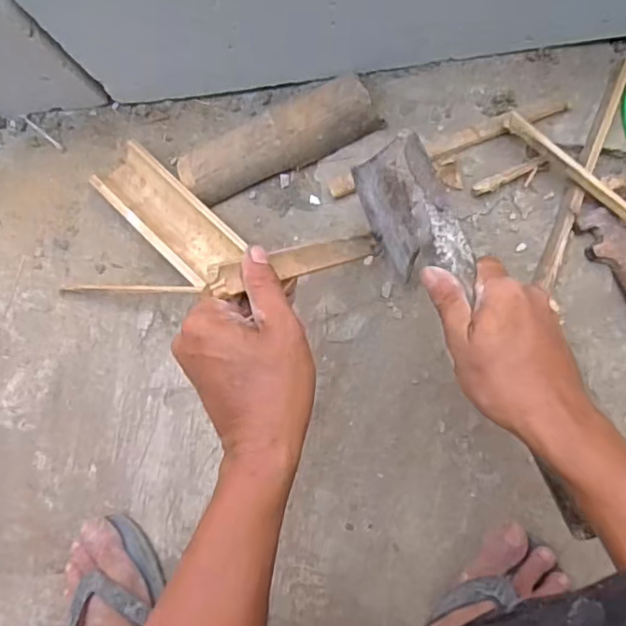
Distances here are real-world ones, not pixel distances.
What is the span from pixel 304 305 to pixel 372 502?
19.0 centimetres

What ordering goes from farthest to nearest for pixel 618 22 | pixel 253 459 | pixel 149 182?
1. pixel 149 182
2. pixel 618 22
3. pixel 253 459

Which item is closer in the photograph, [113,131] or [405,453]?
[405,453]

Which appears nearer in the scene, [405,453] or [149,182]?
[405,453]

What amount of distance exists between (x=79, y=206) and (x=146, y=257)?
3.71 inches

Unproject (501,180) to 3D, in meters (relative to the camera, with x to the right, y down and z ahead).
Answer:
(0.170, -0.120, 0.543)

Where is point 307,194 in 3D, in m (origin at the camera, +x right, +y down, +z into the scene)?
(-0.005, -0.116, 0.590)

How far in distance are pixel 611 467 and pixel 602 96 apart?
367 mm

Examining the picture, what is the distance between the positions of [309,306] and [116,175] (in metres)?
0.25

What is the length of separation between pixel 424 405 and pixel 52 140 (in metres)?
0.47

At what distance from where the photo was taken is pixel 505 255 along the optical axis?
55.0cm

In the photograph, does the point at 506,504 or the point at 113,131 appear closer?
the point at 506,504

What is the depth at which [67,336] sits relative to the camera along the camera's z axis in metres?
0.63

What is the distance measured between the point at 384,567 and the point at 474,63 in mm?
476

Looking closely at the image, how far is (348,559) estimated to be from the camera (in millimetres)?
545

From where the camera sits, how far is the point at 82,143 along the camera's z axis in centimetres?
63.7

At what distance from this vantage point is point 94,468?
60.6 cm

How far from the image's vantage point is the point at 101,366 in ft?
2.02

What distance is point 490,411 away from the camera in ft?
1.28

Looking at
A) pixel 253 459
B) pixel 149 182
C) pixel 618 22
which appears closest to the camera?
pixel 253 459

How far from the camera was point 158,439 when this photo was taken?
1.914 feet

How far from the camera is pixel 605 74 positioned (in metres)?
0.56

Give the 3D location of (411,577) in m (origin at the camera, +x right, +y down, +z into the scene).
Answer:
(0.088, 0.238, 0.538)
